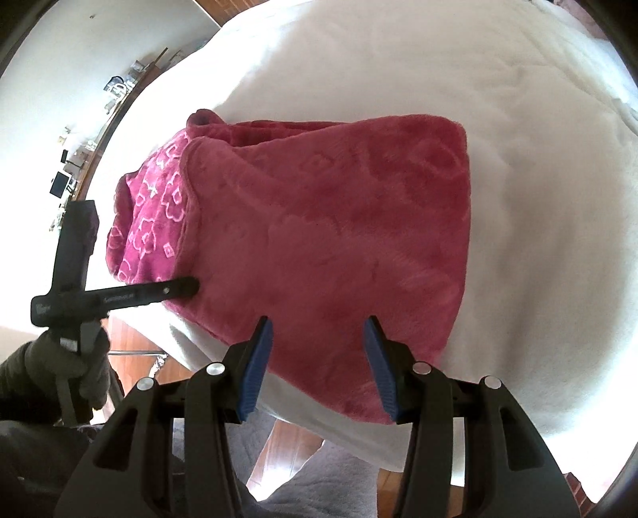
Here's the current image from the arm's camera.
(1) Report the point-to-point distance between the spot at pixel x=133, y=127 and the spot at pixel x=244, y=401. I need it in centimeters. Just the number.
Solution: 93.3
(2) How far off is the spot at pixel x=274, y=395 from whoever took this picture? I need it in centimeters. Just the number.
Solution: 22.5
(3) How far away does the spot at pixel x=162, y=172 sit from the point where this was shot? I need it in centimeters. Just the number.
Solution: 33.9
(4) Which of the spot at pixel x=244, y=401 or the spot at pixel x=300, y=118 is the shorter distance from the camera?
Solution: spot at pixel x=244, y=401
(5) The spot at pixel x=133, y=127 is how far from the camera? I need it in centimeters. Just the number.
Solution: 57.0
(6) Could you tell me how far apart the spot at pixel x=162, y=172 and the spot at pixel x=417, y=70 really are? I need it in centimeters. Just the number.
Solution: 41.0
(7) Distance of the spot at pixel x=274, y=395 relative to the spot at pixel x=208, y=187? I need it in centimeters. Just the number.
Solution: 20.7
